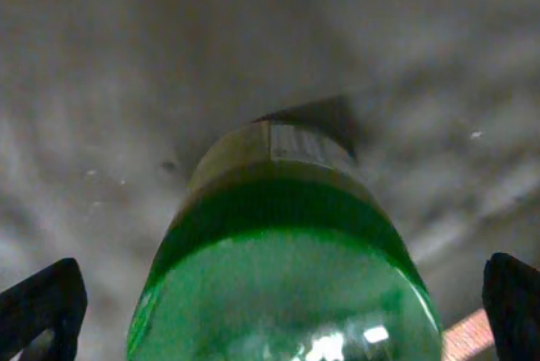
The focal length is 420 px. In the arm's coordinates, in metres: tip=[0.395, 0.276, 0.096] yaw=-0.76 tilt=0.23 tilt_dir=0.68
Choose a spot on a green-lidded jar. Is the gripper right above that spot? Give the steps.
Green-lidded jar: at (284, 283)
Where the gripper would land: (282, 279)
Error right in the image ≈ 0.000 m
Error up in the image ≈ 0.009 m
Image right, in the arm's axes = (cos(yaw), sin(yaw)) = (cos(-0.76), sin(-0.76)) = (0.725, -0.689)
Image up, in the arm's axes = (-sin(yaw), cos(yaw)) = (0.689, 0.725)
Move = error right * image right + error up * image up = 0.000 * (0.725, -0.689) + 0.009 * (0.689, 0.725) = (0.006, 0.007) m
New position = tip + move = (0.395, 0.276) + (0.006, 0.007) = (0.401, 0.283) m
Length of the move = sqrt(0.006^2 + 0.007^2) = 0.009 m
Lined up (within 0.02 m)? 0.009 < 0.02, so yes
